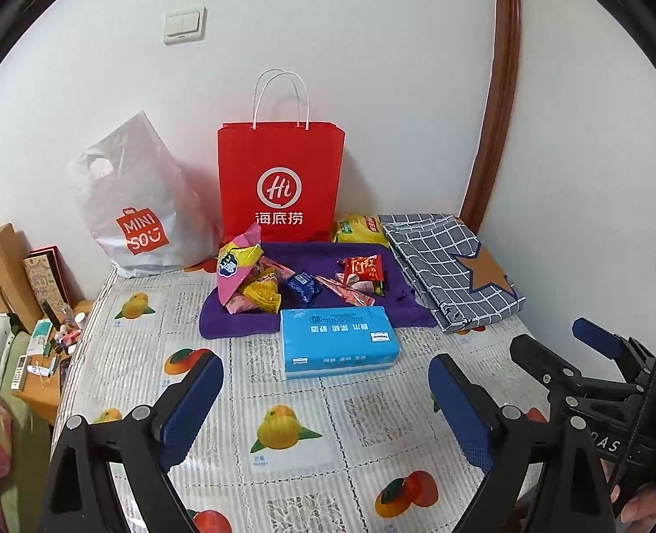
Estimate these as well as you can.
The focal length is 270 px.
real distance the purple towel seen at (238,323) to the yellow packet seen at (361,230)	0.36 metres
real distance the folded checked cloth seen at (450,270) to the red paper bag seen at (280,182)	0.40 metres
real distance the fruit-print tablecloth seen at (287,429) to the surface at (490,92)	0.91 metres
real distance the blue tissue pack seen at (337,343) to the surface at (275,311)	0.11 metres
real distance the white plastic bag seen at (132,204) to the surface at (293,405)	0.41 metres
